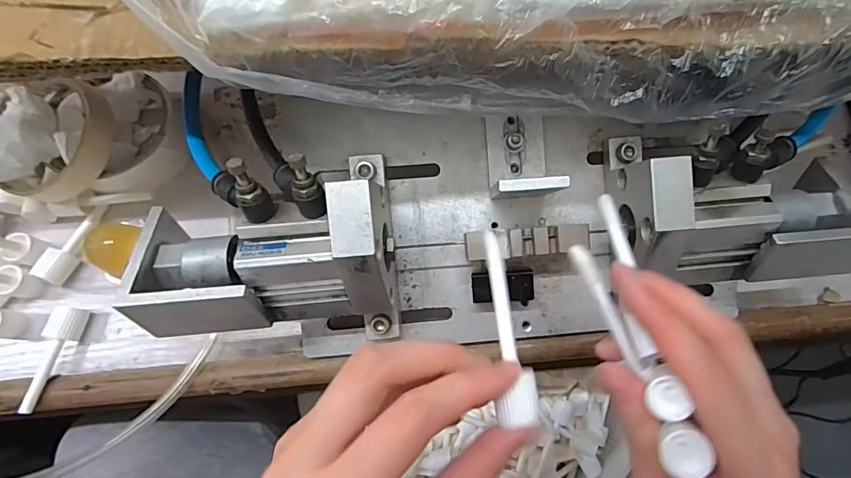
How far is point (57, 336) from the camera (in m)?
0.276
